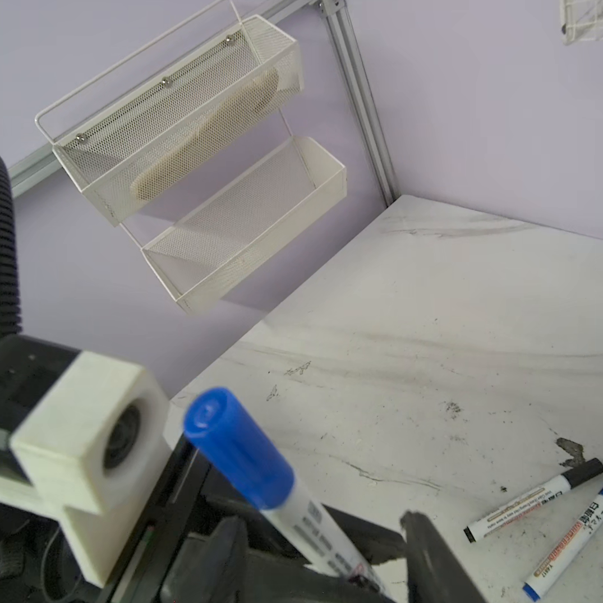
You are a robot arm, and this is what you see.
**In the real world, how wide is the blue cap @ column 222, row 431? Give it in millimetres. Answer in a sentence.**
The estimated width of the blue cap @ column 222, row 431 is 13 mm.

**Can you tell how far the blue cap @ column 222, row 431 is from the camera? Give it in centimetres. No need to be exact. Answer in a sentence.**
Seen from the camera, the blue cap @ column 222, row 431 lies at a depth of 8 cm.

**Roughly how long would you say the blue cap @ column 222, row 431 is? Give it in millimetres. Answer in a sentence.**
The estimated length of the blue cap @ column 222, row 431 is 34 mm.

